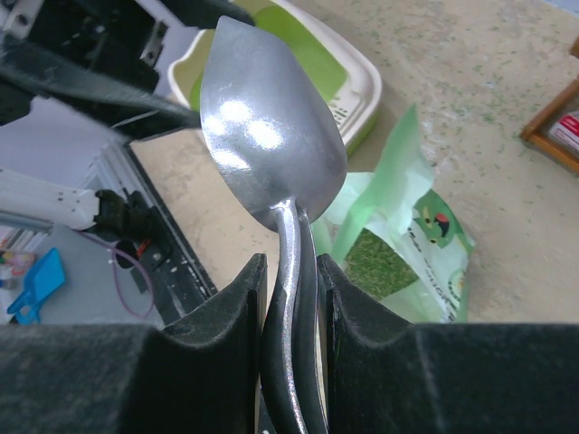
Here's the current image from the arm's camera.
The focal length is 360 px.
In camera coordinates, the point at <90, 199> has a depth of 63.5 cm.
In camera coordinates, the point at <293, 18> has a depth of 55.6 cm.
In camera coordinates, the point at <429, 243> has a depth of 40.6 cm.
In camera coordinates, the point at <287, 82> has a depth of 14.2 cm.
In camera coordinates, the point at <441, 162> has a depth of 53.8 cm.
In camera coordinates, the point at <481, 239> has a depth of 49.0 cm.
